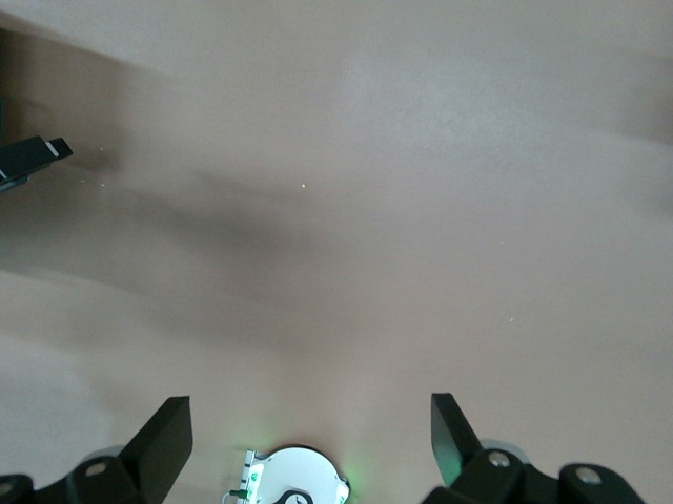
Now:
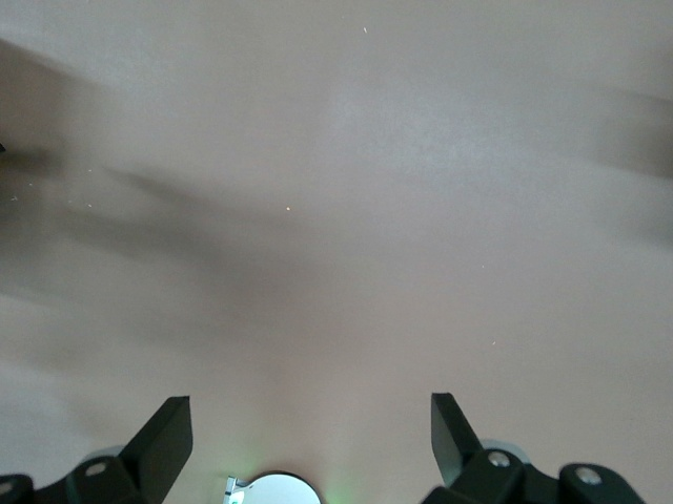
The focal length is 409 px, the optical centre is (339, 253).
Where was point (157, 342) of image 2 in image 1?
[174, 321]
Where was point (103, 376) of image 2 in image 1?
[122, 354]
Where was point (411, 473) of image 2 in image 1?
[427, 446]
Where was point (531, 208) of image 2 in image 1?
[553, 182]
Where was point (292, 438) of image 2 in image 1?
[309, 413]
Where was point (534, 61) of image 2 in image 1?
[561, 26]
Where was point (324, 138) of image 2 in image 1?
[339, 112]
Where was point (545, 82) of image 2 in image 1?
[571, 49]
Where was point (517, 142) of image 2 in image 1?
[540, 113]
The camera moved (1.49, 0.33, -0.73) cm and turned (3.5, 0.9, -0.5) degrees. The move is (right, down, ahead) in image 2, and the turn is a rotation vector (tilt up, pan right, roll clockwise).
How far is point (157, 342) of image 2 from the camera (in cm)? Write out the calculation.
Match in image 1: (174, 321)
Lens distortion: small
Corrected for the turn = (174, 321) rotated by (-3.5, -0.9, 0.5) degrees = (164, 346)
Shift in x = 164 - 157 = 7 px, too small to triangulate
Depth by eye: about 68.2 cm
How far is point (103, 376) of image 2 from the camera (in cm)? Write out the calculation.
Match in image 1: (122, 354)
Lens distortion: small
Corrected for the turn = (122, 354) rotated by (-3.5, -0.9, 0.5) degrees = (109, 380)
Shift in x = 109 - 103 = 6 px, too small to triangulate
Depth by eye: about 70.2 cm
